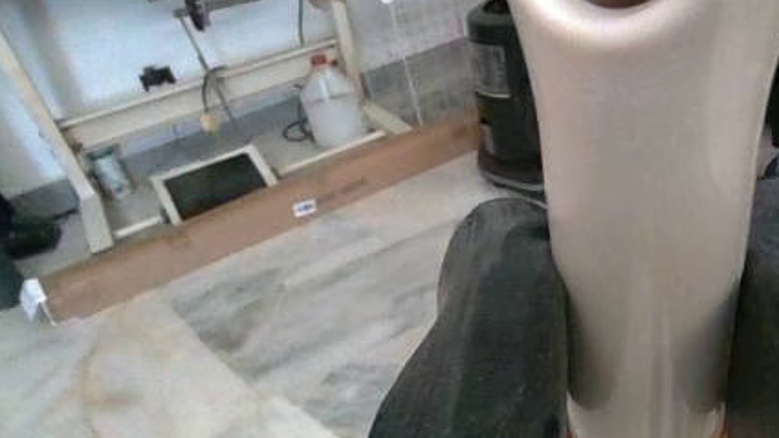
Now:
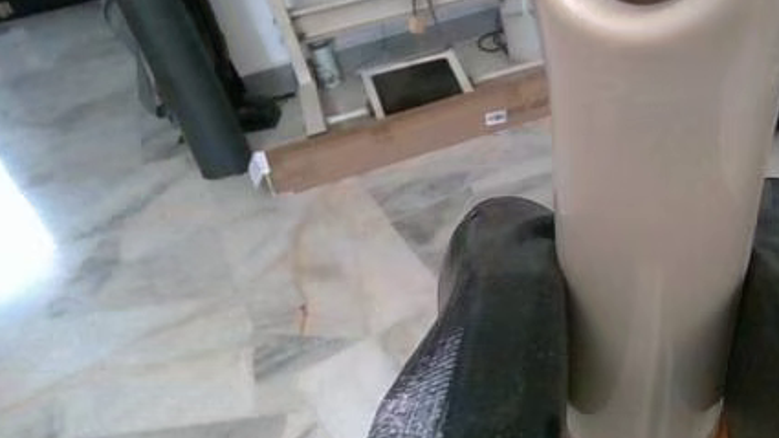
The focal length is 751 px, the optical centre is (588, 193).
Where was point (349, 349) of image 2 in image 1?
out of view
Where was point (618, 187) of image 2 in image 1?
moved
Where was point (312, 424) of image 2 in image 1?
out of view
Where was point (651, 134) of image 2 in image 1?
moved
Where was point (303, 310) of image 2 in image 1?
out of view
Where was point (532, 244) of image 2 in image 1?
on the gripper
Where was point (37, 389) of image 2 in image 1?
out of view
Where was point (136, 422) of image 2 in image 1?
out of view
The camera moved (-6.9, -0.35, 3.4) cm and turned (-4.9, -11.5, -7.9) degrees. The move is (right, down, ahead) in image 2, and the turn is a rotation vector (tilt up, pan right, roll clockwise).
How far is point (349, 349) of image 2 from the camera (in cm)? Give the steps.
Same point in image 1: out of view, so can't triangulate
Depth by eye ~ 122.5 cm
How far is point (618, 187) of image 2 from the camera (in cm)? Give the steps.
Same point in image 1: it moved, so can't triangulate
Depth by eye ~ 7.0 cm
